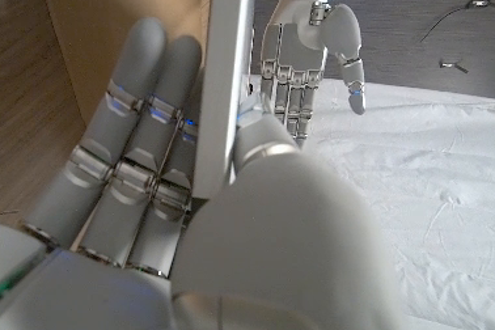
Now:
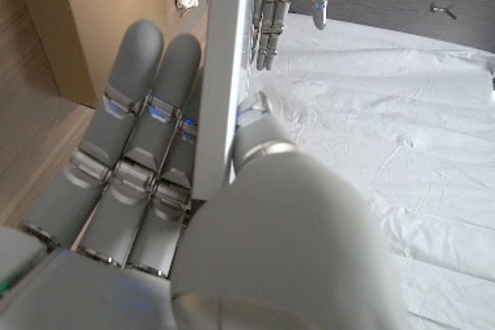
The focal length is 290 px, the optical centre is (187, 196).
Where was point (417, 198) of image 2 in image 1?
[478, 261]
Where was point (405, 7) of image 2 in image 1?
[413, 64]
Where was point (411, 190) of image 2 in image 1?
[470, 252]
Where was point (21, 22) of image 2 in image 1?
[68, 109]
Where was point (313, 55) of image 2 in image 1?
[334, 114]
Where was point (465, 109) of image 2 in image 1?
out of view
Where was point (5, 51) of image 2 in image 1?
[51, 139]
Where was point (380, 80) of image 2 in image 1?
[409, 135]
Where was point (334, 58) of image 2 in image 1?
[356, 116]
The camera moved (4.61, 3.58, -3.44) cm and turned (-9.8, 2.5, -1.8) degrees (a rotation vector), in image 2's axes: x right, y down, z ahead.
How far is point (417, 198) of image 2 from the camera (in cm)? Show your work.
In image 1: (478, 261)
Lens distortion: small, but non-square pixels can throw off triangulation
Estimated depth ≈ 73.1 cm
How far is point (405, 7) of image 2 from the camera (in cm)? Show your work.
In image 1: (413, 64)
Lens distortion: small, but non-square pixels can throw off triangulation
Estimated depth ≈ 169.0 cm
